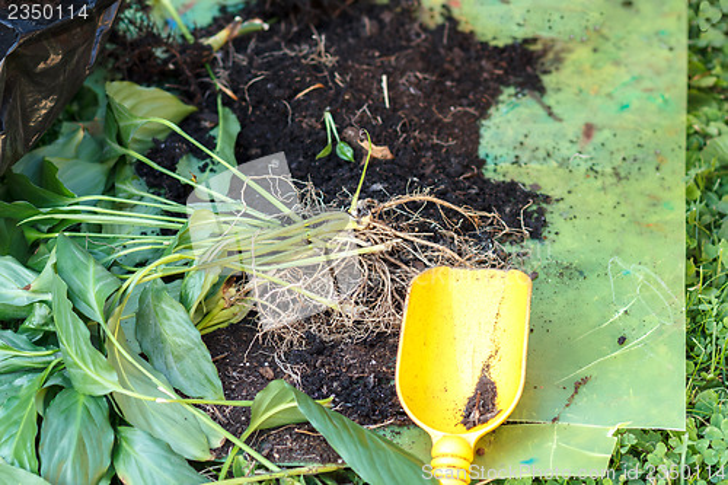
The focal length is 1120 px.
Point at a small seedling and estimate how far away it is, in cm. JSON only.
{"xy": [339, 143], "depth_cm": 89.0}
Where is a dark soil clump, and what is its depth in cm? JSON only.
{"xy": [481, 402], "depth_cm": 76.2}
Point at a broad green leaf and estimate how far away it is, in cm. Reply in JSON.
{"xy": [152, 411], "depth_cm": 74.9}
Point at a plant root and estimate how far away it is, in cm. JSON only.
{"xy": [395, 265], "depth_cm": 82.3}
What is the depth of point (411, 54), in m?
0.993
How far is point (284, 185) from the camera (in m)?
0.866
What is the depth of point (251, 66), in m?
0.973
